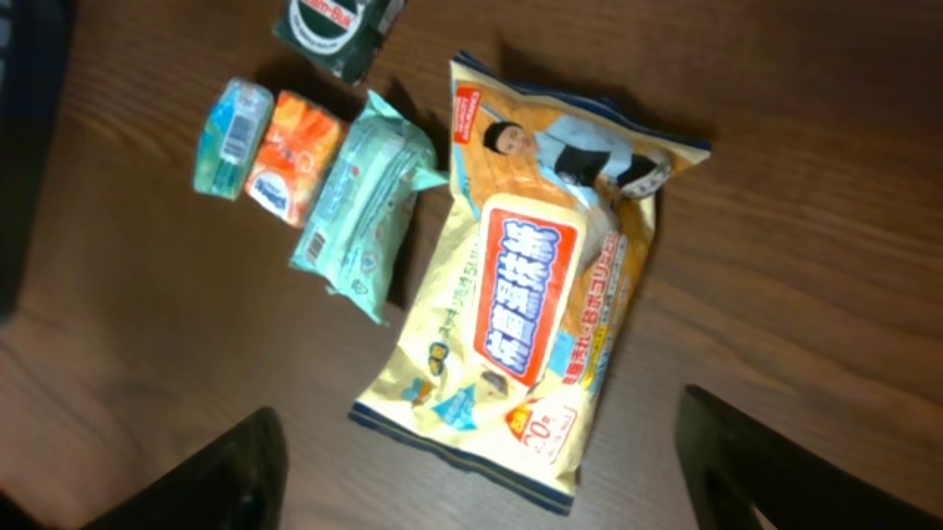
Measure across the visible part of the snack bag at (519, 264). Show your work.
Actual span ≈ 20.5 cm
Edge pixels: (443, 458), (585, 98)
Apparent span = √((585 − 443)² + (458 − 98)²) = 387 px
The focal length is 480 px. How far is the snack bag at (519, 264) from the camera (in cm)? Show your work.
Distance = focal length × actual span / apparent span = 480 × 20.5 / 387 = 25.4 cm
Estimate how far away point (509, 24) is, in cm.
27.8
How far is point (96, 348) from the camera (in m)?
0.419
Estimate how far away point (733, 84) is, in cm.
23.9
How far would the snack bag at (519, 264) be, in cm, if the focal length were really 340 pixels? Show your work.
Distance = focal length × actual span / apparent span = 340 × 20.5 / 387 = 18.0 cm
